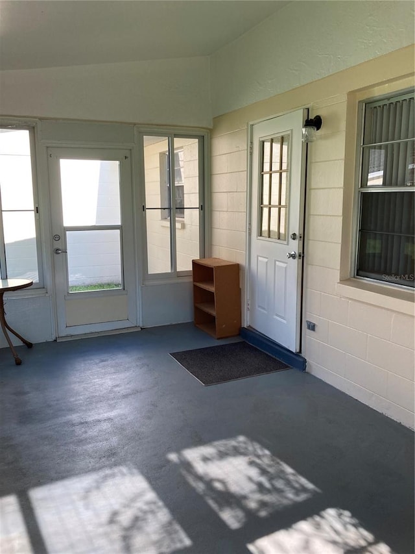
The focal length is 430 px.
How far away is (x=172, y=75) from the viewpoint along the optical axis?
4.67 metres

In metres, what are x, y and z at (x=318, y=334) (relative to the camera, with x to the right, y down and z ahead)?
(0.92, 0.48, 3.61)

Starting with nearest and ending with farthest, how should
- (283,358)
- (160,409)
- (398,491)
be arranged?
(398,491) < (160,409) < (283,358)

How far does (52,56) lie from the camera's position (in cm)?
381

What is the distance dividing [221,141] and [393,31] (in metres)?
2.41

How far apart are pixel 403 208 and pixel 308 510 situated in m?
1.96

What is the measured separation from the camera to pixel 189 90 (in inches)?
189

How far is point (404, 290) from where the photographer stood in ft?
9.54

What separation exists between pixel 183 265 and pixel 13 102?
240 cm

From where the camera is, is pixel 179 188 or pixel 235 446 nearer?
pixel 235 446

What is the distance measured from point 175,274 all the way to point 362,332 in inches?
99.3

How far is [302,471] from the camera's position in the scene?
94.7 inches

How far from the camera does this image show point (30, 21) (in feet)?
9.84

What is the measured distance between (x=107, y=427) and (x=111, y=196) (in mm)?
2618

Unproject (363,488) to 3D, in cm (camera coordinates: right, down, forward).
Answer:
(81, 110, 226)

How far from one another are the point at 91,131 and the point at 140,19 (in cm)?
139

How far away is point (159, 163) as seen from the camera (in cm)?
486

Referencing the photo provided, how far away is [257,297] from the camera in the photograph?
176 inches

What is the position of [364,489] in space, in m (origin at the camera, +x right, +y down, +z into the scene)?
(0.81, 1.10, 2.26)

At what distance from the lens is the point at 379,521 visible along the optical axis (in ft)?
6.68

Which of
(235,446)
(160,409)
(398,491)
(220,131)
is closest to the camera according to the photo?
(398,491)

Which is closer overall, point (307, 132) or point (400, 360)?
point (400, 360)

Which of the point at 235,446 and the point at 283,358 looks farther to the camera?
the point at 283,358
